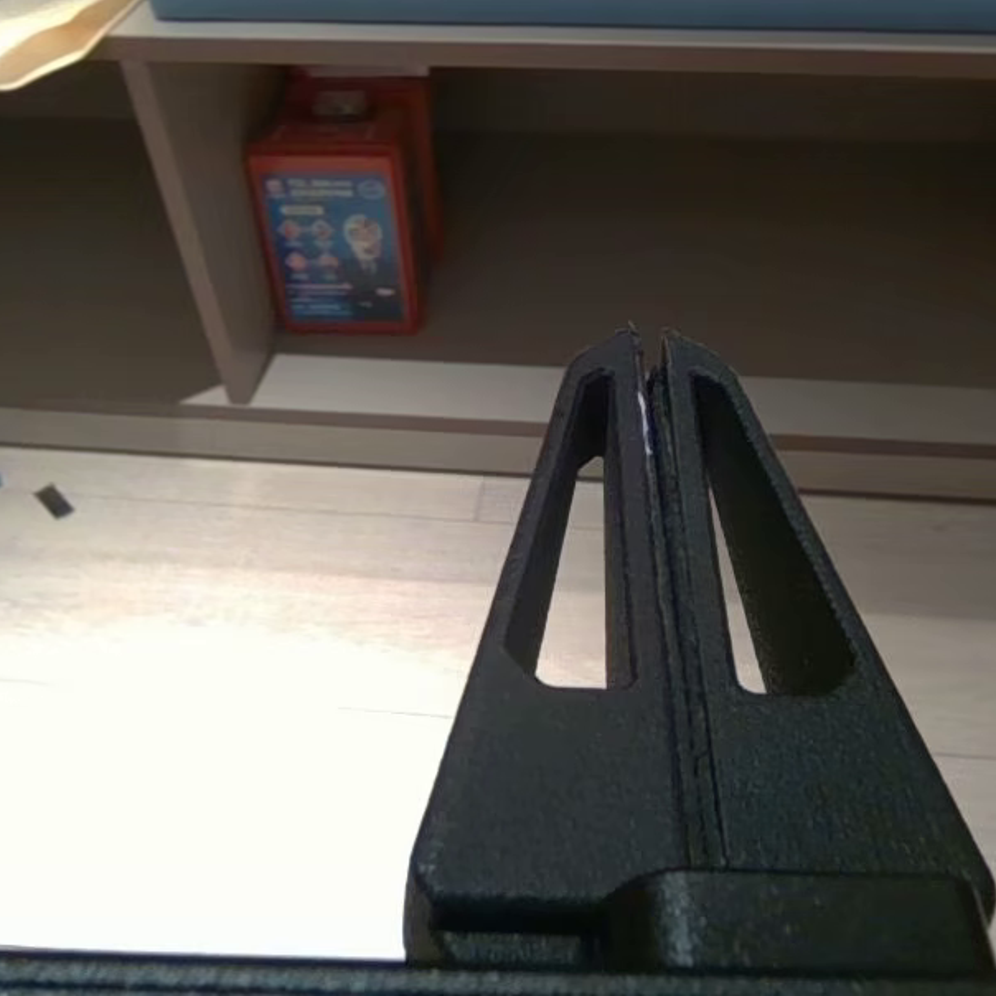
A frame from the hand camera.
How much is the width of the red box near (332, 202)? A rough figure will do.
Approx. 5in
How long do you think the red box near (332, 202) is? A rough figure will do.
Approx. 8in
